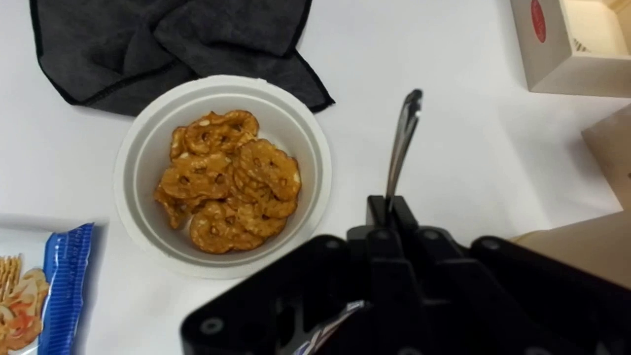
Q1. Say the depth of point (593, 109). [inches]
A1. The depth is 14.9 inches.

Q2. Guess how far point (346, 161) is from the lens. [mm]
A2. Approximately 336 millimetres.

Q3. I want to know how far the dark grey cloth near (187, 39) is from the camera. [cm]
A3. It's about 32.9 centimetres away.

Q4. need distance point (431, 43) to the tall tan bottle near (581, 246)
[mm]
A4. Roughly 258 millimetres in a straight line.

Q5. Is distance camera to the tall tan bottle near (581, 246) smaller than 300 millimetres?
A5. Yes.

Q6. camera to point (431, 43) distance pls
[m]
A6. That's 0.386 metres.

